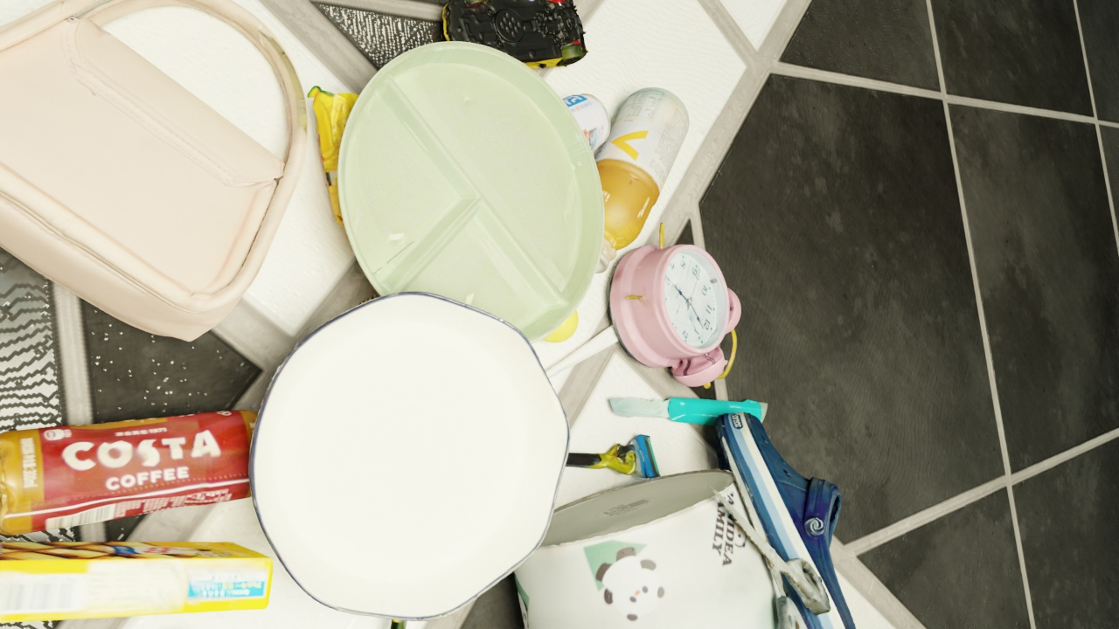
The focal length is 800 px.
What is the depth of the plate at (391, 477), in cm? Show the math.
Opposite edges: (410, 292), (410, 620)
Real span across the line of sight ≈ 21.2 cm
Apparent span = 620 - 292 = 328 px
Depth = focal length × real span / apparent span = 800 × 21.2 / 328 = 51.7 cm
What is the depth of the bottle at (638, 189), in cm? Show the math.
Opposite edges: (675, 96), (596, 271)
Real span across the line of sight ≈ 17.6 cm
Apparent span = √((675 - 596)² + (271 - 96)²) = 192 px
Depth = focal length × real span / apparent span = 800 × 17.6 / 192 = 73.3 cm
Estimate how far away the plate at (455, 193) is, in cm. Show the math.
Opposite edges: (470, 42), (472, 305)
Real span across the line of sight ≈ 19.7 cm
Apparent span = √((472 - 470)² + (305 - 42)²) = 263 px
Depth = focal length × real span / apparent span = 800 × 19.7 / 263 = 59.9 cm
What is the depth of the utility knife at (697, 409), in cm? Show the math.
Opposite edges: (610, 408), (766, 413)
Real span across the line of sight ≈ 15.3 cm
Apparent span = √((766 - 610)² + (413 - 408)²) = 156 px
Depth = focal length × real span / apparent span = 800 × 15.3 / 156 = 78.5 cm
